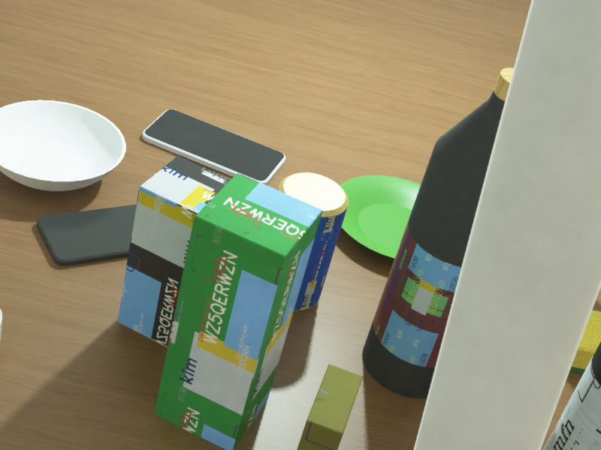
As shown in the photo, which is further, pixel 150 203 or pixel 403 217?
pixel 403 217

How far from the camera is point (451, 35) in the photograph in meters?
1.609

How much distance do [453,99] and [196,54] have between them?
0.350 m

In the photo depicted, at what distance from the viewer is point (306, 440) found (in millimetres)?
804

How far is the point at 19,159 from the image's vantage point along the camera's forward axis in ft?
3.665

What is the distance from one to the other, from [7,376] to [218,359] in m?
0.189

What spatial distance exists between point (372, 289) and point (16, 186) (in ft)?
1.233

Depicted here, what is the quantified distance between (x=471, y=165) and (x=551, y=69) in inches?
16.40

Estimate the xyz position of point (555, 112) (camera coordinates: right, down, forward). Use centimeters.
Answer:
(10.1, -4.5, 42.4)

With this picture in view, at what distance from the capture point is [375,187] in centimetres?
120.7

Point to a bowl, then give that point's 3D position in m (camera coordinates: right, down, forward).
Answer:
(57, 145), at (-0.261, -0.086, 1.151)

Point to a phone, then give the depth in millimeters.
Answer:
(213,146), 1210 millimeters

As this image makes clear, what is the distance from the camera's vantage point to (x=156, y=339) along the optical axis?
3.118 ft

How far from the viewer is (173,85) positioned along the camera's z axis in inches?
51.69

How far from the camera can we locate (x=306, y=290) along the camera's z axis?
101.0 cm

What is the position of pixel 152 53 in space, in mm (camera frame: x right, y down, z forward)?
(-188, -219, 1365)

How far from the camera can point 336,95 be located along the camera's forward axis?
138.4 cm

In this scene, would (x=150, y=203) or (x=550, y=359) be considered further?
(x=150, y=203)

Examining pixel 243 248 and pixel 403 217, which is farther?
pixel 403 217
